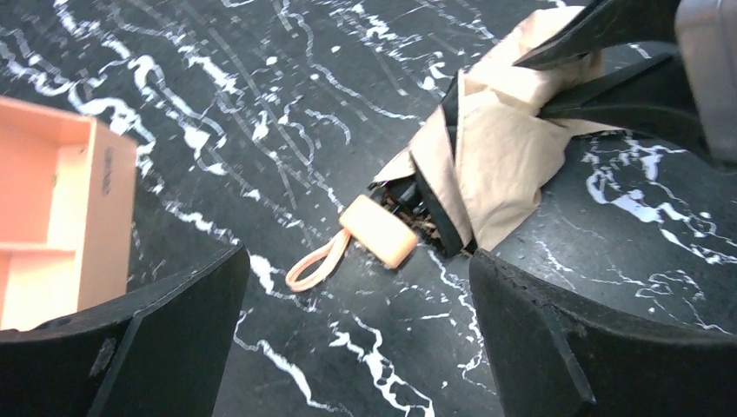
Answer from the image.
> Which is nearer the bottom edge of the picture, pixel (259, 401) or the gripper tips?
Pixel (259, 401).
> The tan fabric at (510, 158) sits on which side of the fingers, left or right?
Right.
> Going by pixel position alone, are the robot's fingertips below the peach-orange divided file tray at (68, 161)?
Yes.
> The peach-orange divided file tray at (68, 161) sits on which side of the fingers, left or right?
Left.
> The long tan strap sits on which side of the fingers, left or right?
Left.
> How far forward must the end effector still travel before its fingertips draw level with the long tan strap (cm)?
5.6 cm.
